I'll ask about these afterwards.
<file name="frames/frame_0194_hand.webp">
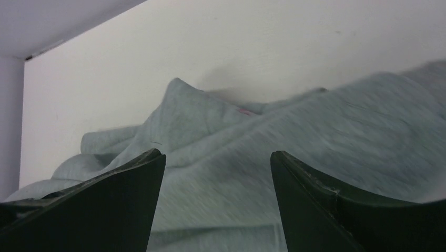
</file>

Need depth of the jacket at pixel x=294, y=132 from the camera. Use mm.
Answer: Looks like 235 millimetres.
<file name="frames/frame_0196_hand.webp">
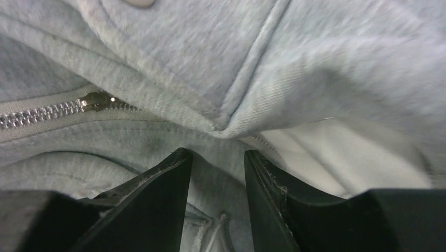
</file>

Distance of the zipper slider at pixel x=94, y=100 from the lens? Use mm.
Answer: Approximately 120 millimetres.
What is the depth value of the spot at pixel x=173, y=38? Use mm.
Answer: Estimated at 90 millimetres.
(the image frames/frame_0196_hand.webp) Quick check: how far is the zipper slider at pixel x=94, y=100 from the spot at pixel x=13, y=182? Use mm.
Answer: Roughly 73 millimetres.
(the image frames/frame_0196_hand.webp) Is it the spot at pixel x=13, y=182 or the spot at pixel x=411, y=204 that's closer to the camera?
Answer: The spot at pixel x=411, y=204 is nearer.
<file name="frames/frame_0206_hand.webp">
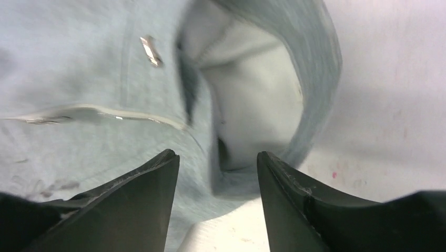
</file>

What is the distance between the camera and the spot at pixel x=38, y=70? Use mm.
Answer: The spot at pixel x=38, y=70 sits about 243 millimetres away.
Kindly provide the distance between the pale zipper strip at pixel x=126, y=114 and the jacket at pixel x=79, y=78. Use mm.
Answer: 63 millimetres or so.
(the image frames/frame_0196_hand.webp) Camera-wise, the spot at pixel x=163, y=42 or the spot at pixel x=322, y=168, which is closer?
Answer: The spot at pixel x=163, y=42, I think.
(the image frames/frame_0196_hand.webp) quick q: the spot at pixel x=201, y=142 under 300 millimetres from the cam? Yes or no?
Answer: Yes.
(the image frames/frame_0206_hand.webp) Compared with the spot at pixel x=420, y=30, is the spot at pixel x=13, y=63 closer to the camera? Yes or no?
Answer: No.
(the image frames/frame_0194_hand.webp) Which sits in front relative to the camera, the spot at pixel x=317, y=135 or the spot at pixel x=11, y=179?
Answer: Pretty sure it's the spot at pixel x=317, y=135.
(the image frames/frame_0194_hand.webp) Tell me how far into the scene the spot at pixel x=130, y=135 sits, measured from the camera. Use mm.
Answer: Somewhere near 405 millimetres.
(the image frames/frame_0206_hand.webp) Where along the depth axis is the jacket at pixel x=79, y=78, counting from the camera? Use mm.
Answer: It's 231 millimetres away.
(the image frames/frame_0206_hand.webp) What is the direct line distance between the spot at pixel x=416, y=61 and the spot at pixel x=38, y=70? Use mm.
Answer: It's about 359 millimetres.
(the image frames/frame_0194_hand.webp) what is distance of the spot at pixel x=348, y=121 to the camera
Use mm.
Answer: 221 millimetres.
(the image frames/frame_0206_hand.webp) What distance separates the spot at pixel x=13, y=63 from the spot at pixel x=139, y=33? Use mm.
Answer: Straight line: 176 millimetres.
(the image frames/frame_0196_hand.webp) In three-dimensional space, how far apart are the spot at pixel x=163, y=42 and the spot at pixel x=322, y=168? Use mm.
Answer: 104 millimetres
